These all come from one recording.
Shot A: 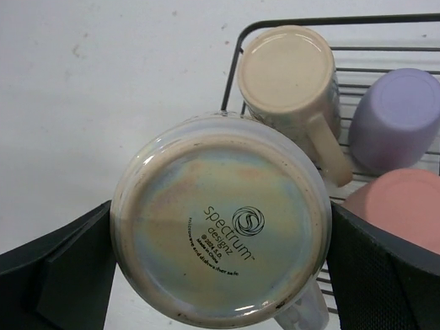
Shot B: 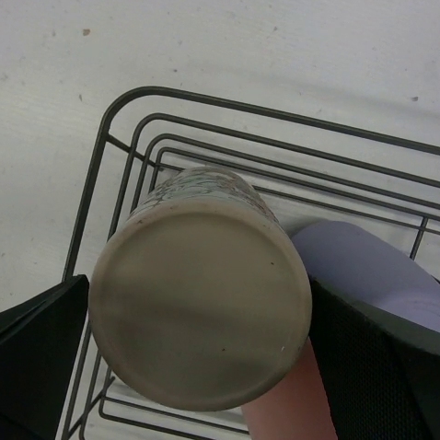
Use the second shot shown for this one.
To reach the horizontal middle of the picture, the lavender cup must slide left.
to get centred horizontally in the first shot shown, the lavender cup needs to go left.
